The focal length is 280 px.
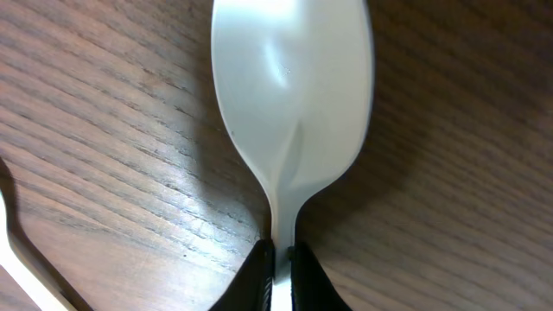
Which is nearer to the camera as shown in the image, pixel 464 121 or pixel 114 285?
pixel 464 121

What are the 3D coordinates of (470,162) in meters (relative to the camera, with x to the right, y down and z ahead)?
(0.056, 0.002, 0.082)

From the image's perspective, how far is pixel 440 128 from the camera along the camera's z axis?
3.08 inches

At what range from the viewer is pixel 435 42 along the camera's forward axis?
6.9 cm

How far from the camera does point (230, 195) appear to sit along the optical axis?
92mm

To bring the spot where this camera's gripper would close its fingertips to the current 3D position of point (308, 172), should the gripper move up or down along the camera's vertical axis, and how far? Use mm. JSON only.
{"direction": "up", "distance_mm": 29}

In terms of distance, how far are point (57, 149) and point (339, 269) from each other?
10.3 centimetres

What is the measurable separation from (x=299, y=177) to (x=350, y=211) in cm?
2.3

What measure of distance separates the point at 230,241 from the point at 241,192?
0.070 ft

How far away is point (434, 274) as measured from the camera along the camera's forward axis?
0.101m

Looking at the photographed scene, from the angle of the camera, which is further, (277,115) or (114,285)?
(114,285)

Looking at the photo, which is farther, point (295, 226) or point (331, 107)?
point (295, 226)

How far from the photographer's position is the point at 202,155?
86mm

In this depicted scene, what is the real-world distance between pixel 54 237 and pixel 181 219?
52 mm

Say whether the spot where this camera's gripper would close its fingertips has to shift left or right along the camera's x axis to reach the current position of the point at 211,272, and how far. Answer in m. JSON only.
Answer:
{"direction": "left", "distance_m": 0.025}

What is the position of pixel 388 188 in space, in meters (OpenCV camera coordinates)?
(0.034, 0.010, 0.087)

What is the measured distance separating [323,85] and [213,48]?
1.14 inches

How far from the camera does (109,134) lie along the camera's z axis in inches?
3.35

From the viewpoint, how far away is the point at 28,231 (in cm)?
10.3

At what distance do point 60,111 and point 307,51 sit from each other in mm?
75

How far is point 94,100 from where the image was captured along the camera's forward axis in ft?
0.265

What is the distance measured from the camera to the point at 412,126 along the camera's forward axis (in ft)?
0.257

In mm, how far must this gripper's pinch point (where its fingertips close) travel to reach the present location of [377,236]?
35

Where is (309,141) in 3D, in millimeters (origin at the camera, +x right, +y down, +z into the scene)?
(9, -4, 78)

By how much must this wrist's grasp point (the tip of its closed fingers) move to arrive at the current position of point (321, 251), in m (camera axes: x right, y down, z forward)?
(0.016, 0.000, 0.004)
